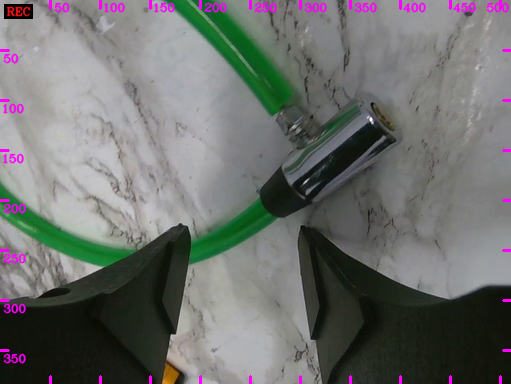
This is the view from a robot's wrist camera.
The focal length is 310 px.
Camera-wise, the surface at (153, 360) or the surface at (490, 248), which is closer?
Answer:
The surface at (153, 360), it seems.
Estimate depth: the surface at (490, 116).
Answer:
10.6 cm, roughly.
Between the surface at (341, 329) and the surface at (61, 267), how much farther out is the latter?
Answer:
About 16.9 cm further away.
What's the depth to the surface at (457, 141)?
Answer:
About 11.2 cm from the camera.
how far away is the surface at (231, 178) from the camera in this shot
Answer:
It's roughly 15.2 cm from the lens.
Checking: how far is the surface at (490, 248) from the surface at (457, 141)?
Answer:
The distance is about 5.1 cm.
